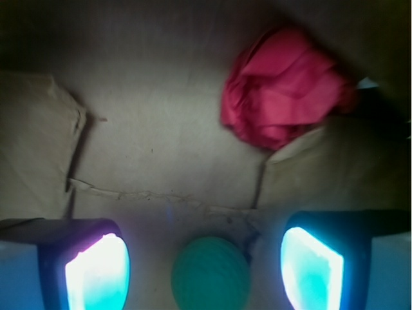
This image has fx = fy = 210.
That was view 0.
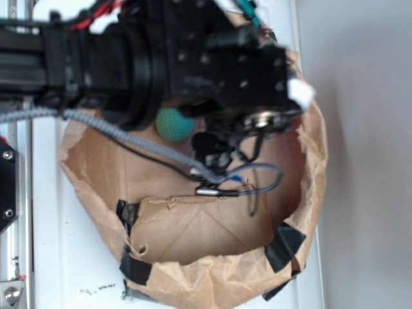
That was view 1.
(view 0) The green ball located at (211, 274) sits 0.091 meters from the camera.
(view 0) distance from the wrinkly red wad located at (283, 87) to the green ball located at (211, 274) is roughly 0.081 meters
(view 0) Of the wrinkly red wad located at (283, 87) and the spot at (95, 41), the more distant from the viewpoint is the spot at (95, 41).
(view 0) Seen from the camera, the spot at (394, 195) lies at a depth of 0.107 meters.
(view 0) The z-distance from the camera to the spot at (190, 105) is 0.114 meters.
